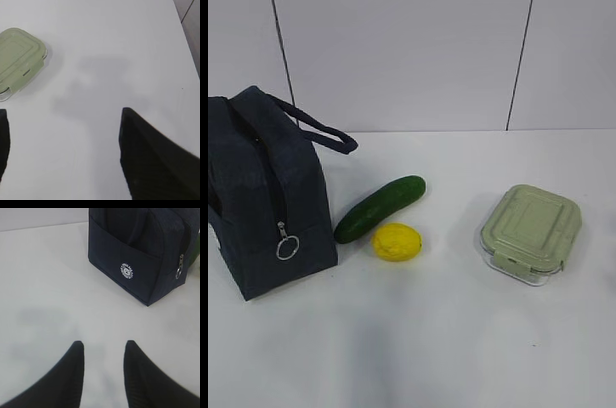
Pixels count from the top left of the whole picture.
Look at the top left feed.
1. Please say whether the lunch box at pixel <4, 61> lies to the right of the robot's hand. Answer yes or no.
no
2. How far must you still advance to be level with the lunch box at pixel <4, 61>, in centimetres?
29.1 centimeters
